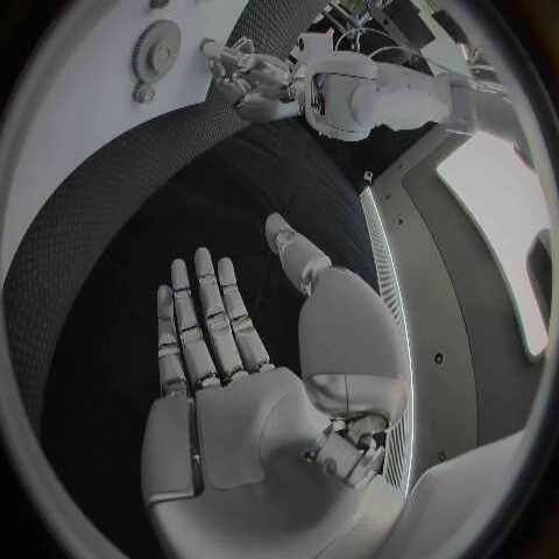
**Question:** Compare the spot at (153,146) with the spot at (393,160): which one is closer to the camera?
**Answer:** The spot at (153,146) is closest.

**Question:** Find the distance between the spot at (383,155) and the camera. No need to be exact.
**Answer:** It's about 173 centimetres away.

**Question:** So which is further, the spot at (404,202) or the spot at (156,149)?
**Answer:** the spot at (404,202)

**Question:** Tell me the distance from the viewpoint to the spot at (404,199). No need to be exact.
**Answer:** Somewhere near 154 centimetres.

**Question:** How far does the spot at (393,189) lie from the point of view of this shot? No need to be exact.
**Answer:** 173 centimetres or so.

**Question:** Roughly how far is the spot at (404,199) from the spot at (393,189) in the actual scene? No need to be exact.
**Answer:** Best guess: 28 centimetres.

